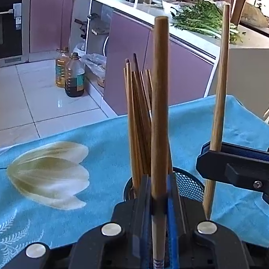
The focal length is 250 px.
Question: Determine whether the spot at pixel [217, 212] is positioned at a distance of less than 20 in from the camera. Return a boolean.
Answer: True

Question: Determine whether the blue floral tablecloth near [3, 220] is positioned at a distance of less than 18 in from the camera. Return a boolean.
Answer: True

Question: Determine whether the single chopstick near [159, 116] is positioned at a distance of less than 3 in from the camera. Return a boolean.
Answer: False

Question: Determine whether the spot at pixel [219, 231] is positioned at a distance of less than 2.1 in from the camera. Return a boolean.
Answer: False

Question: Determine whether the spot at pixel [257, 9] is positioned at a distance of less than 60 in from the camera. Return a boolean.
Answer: False

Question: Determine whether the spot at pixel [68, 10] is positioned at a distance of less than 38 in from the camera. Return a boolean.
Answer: False

